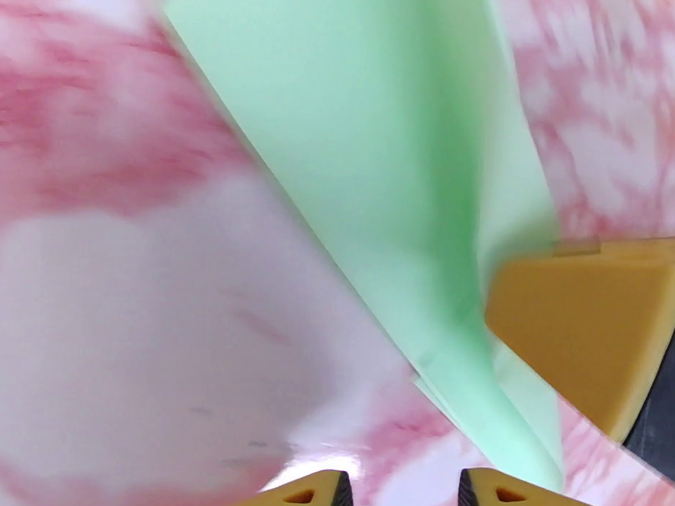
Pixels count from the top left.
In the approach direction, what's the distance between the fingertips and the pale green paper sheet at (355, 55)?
0.051 metres.
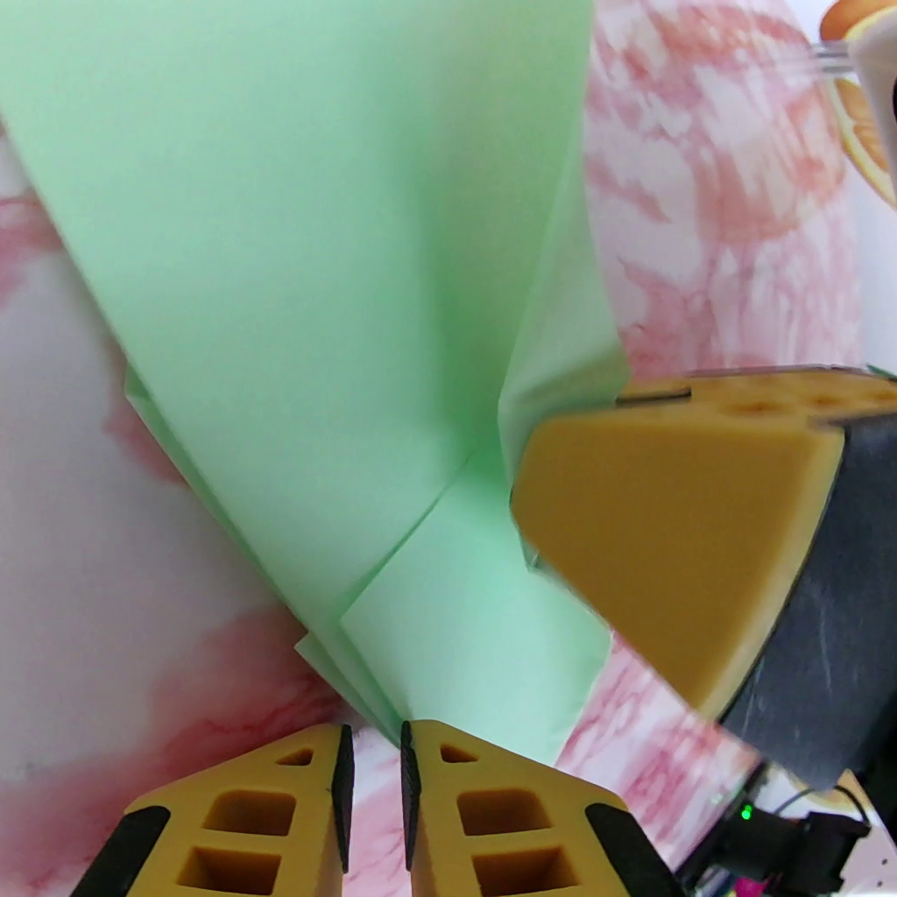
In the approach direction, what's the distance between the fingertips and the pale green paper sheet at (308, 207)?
0.023 metres.
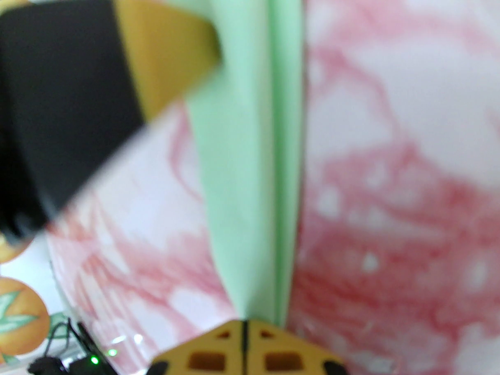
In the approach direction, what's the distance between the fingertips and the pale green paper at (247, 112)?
0.021 metres.
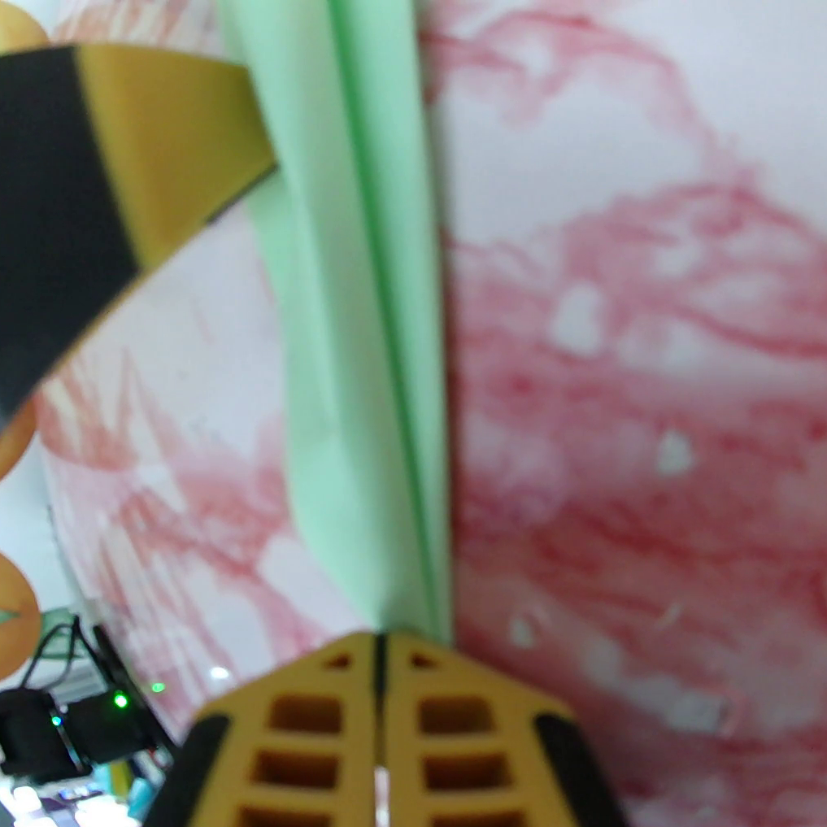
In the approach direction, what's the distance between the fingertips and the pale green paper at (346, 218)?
0.021 metres.
